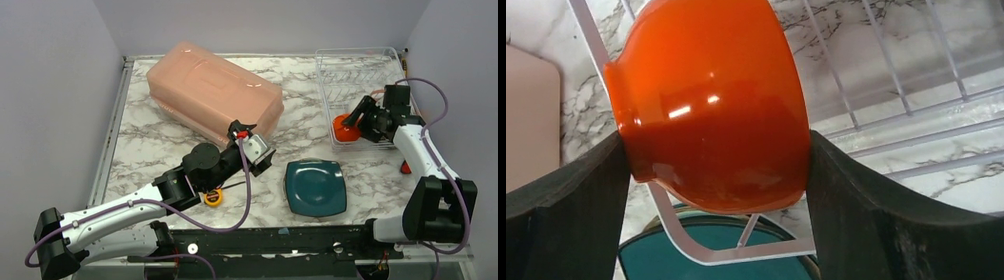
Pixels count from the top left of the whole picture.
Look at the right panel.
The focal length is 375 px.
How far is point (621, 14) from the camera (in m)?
0.318
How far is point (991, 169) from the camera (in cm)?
22.4
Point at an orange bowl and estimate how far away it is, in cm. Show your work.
Location: (709, 88)
Edges: (616, 125), (798, 73)
Apparent span = √((798 - 616)² + (125 - 73)²) = 189 px
Actual span ≈ 6.4 cm
Distance from the camera = focal length · actual span / apparent span = 375 · 6.4 / 189 = 12.7 cm
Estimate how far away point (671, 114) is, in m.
0.122
